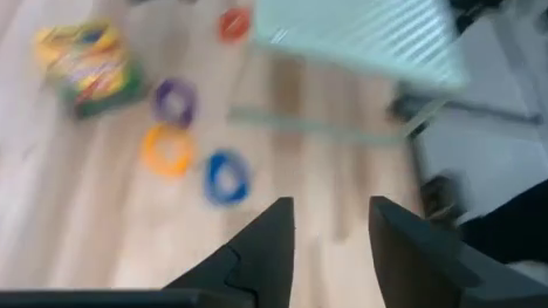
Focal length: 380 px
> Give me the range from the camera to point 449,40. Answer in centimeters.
Point 449,40 sits about 38.8 cm away.
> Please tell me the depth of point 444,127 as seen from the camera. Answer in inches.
65.4 in from the camera.
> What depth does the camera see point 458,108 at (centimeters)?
It's roughly 174.8 cm from the lens.
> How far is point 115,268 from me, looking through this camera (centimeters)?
Around 33.6 cm.
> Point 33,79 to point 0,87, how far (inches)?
Close to 1.1 in.
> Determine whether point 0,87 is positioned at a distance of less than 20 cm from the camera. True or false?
false
